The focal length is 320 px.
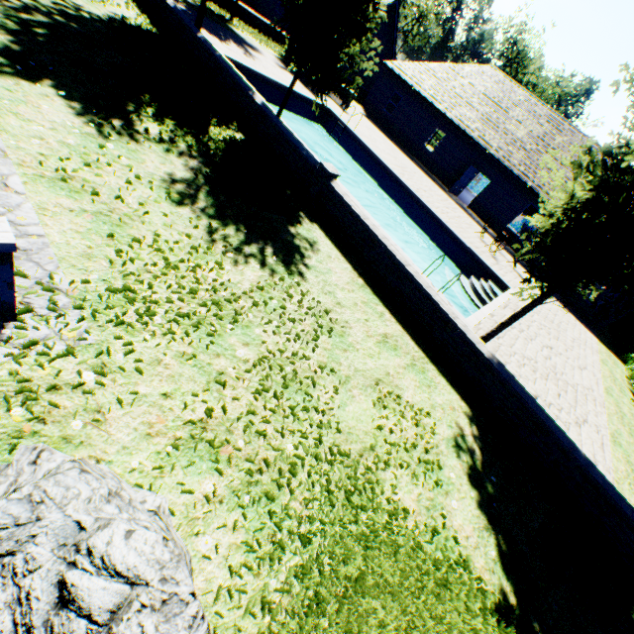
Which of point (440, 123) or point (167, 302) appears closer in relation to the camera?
point (167, 302)

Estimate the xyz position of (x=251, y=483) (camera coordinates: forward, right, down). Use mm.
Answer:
(3162, -657, 1665)

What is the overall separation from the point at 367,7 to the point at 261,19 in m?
20.1

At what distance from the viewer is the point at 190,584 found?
79.7 inches

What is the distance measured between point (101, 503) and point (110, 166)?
5002mm

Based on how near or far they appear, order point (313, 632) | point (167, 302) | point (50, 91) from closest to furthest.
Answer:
point (313, 632) < point (167, 302) < point (50, 91)

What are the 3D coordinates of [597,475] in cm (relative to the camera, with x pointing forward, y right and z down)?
(561, 497, 282)

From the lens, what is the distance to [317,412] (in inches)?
163

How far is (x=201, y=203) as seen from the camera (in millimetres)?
5758

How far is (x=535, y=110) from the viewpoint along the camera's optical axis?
23.8 meters

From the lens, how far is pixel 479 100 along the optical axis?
2414 centimetres

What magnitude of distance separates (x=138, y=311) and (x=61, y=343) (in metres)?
0.78

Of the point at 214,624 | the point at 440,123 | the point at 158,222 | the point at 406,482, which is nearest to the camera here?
the point at 214,624

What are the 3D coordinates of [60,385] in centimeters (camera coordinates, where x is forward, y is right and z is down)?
(283, -229, 62)

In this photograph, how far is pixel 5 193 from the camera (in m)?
3.74

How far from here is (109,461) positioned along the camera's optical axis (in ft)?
8.80

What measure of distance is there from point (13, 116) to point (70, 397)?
15.1ft

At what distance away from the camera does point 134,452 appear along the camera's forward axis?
9.24 ft

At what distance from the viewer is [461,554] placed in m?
3.95

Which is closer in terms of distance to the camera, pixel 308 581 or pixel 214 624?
pixel 214 624

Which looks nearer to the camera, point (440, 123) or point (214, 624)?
point (214, 624)

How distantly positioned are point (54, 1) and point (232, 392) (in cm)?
1100

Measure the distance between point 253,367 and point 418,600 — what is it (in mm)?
3079
